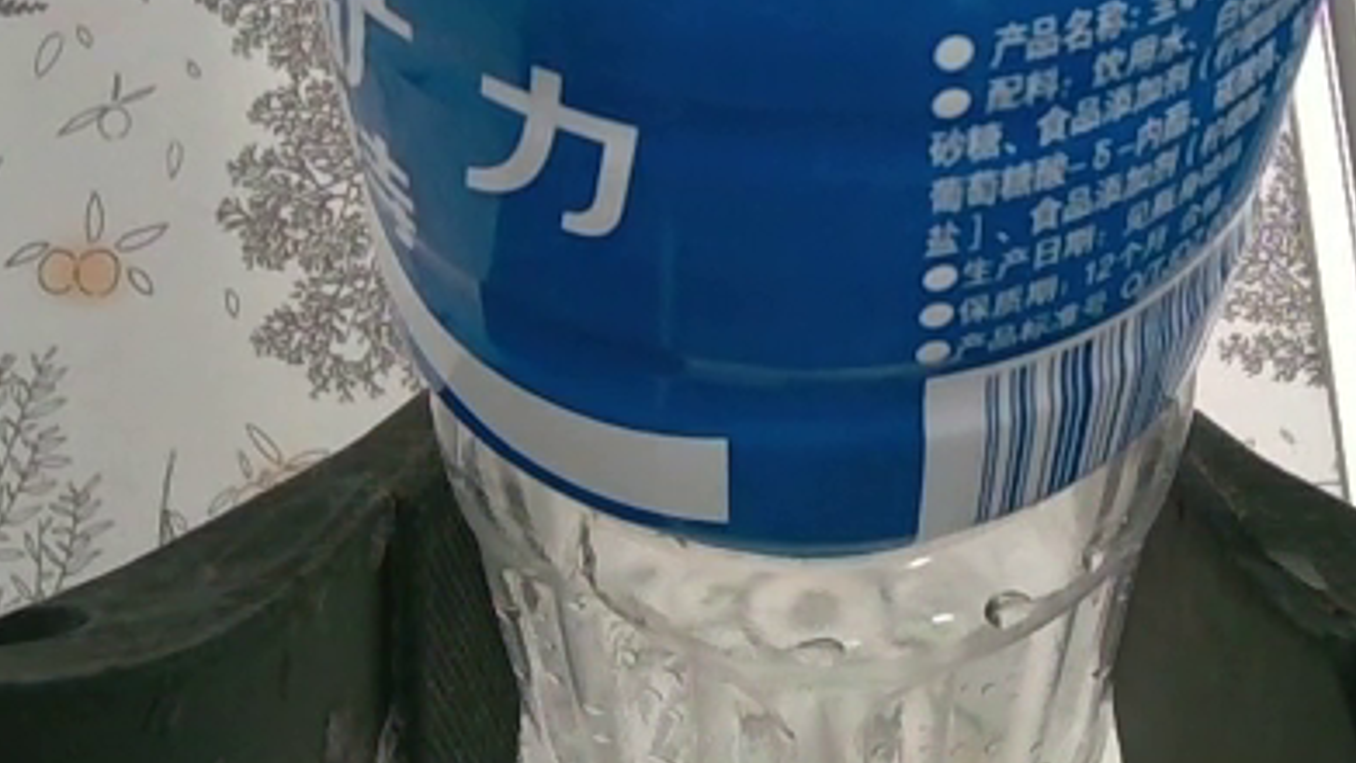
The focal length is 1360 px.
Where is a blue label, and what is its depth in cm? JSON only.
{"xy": [788, 261], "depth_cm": 6.8}
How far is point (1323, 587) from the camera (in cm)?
8.1
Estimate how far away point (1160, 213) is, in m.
0.072
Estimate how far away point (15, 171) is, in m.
0.281
